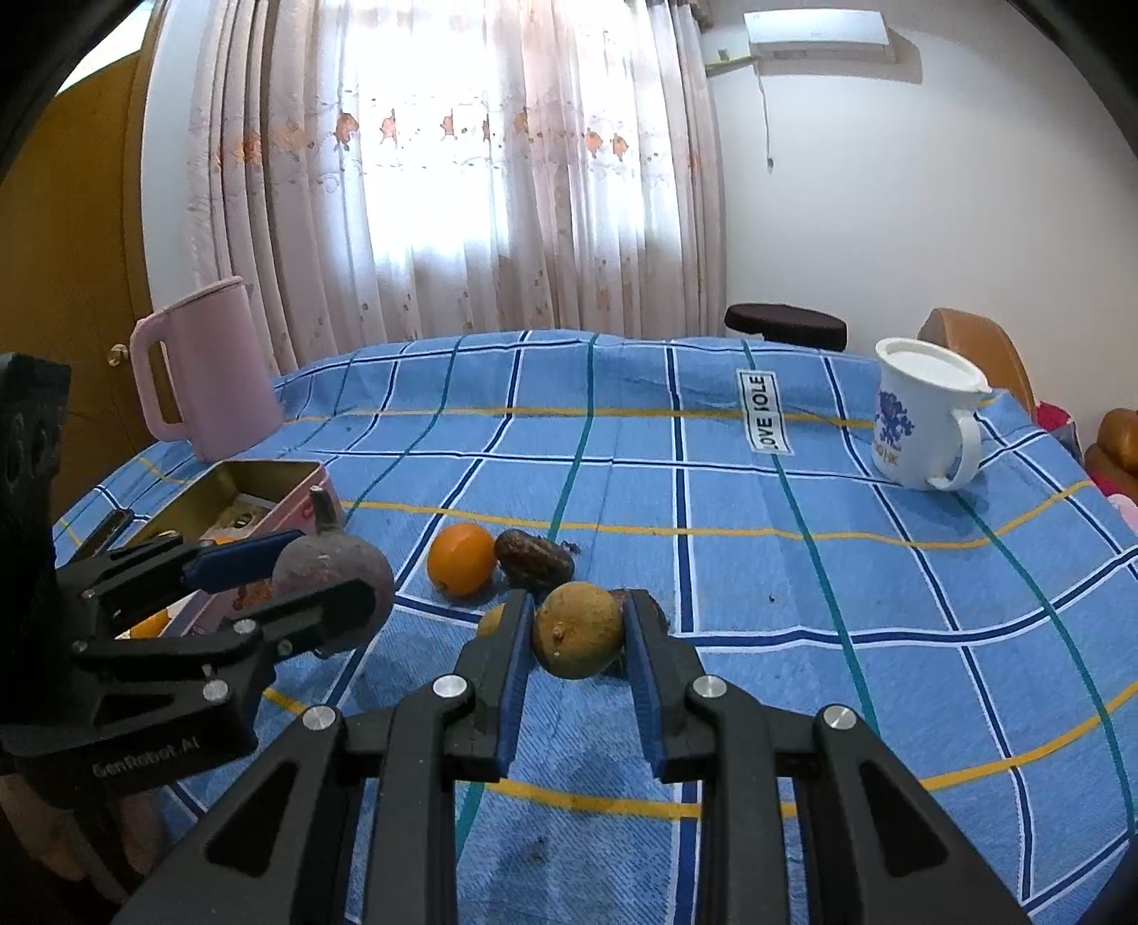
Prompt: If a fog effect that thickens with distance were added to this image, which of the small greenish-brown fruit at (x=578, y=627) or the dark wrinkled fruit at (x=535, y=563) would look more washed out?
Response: The dark wrinkled fruit.

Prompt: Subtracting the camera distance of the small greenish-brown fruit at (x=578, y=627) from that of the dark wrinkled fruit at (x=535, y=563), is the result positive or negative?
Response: Positive.

